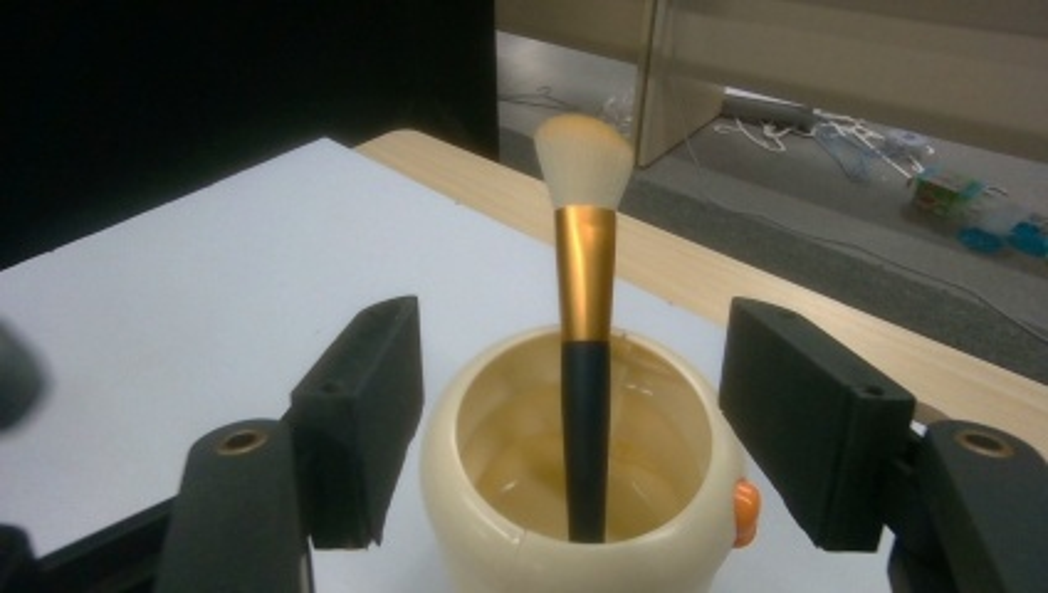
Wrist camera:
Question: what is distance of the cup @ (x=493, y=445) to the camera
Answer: 22.5cm.

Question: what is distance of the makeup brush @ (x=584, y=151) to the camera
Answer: 18.2cm.

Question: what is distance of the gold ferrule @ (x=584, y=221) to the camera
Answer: 18.7cm.

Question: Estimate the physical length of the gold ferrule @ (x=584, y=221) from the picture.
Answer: 4.6cm.

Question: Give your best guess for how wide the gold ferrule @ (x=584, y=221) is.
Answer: 1.9cm.

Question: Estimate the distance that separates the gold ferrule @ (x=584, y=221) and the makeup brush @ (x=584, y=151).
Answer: 2.3cm.

